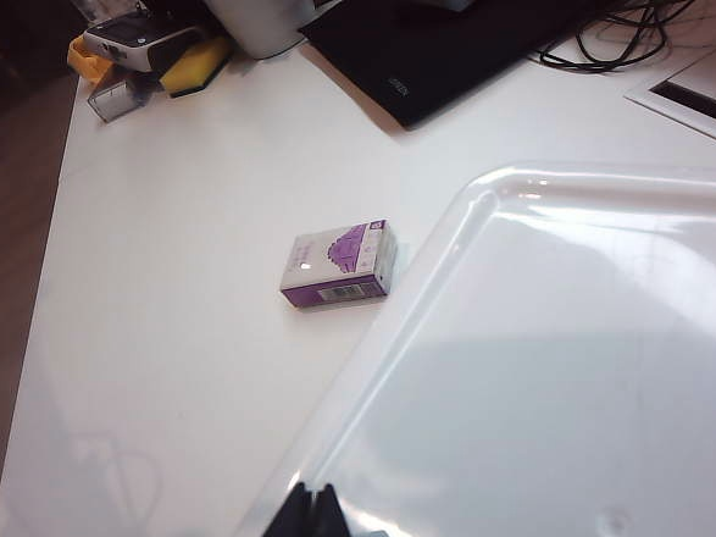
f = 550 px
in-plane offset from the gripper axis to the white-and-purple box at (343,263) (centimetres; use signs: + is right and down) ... [-1, 10]
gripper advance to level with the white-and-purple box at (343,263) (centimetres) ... 27
